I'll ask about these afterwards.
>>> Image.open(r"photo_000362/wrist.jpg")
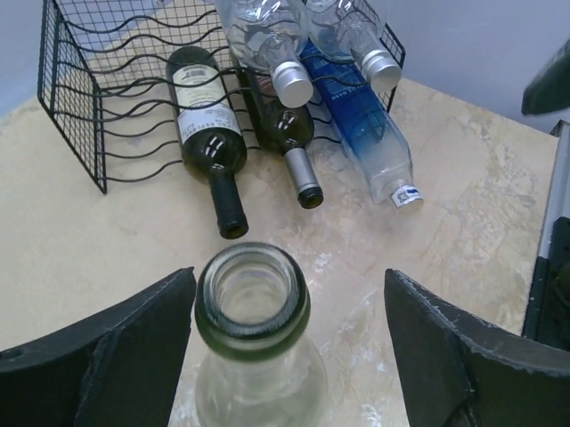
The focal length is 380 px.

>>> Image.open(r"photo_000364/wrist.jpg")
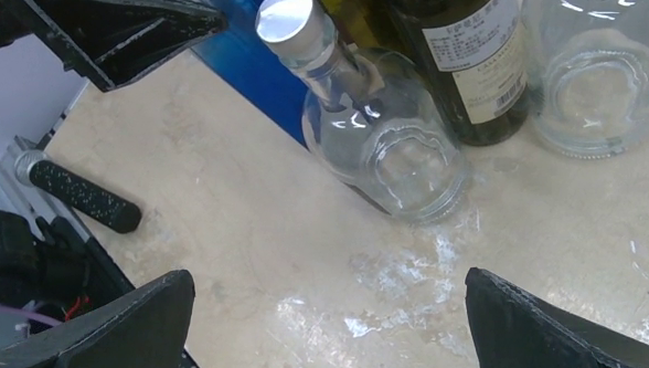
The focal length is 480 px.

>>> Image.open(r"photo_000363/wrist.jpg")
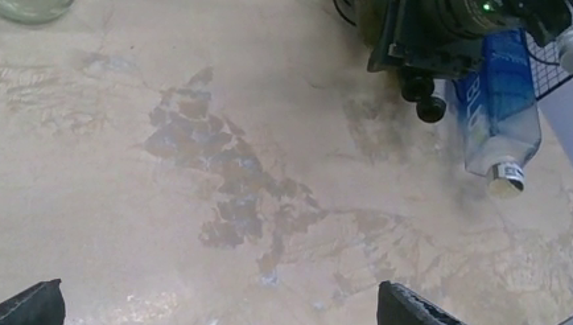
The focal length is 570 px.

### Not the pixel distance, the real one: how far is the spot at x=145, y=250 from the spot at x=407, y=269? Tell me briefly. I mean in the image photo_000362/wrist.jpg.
About 29.7 centimetres.

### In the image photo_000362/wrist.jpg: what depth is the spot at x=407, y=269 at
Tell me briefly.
Depth: 43.2 centimetres.

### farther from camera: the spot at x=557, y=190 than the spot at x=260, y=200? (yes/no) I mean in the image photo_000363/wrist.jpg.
Yes

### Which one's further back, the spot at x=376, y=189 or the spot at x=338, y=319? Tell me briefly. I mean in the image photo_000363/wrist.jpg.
the spot at x=376, y=189

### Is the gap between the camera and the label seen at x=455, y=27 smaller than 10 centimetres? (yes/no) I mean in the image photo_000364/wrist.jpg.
No

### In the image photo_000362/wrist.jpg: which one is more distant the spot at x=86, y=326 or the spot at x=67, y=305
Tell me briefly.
Probably the spot at x=67, y=305.

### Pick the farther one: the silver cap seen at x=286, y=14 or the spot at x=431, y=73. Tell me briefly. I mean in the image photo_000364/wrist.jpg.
That would be the spot at x=431, y=73.

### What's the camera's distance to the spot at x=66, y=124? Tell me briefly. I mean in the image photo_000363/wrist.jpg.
I'd estimate 41.0 centimetres.

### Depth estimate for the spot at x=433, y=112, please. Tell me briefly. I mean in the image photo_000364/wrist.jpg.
Estimated at 32.1 centimetres.

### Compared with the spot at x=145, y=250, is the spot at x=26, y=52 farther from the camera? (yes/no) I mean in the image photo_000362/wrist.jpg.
Yes

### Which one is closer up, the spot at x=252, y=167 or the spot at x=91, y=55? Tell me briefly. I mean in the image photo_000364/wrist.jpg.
Pretty sure it's the spot at x=91, y=55.

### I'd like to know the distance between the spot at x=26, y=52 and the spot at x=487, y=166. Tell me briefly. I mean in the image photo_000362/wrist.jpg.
It's about 67.5 centimetres.

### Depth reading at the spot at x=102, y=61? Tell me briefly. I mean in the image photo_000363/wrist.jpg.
Roughly 45.4 centimetres.

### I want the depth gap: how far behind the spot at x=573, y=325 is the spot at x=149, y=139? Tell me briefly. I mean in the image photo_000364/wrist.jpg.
Around 52.3 centimetres, I think.

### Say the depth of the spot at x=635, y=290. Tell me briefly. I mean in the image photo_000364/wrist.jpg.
Close to 33.7 centimetres.

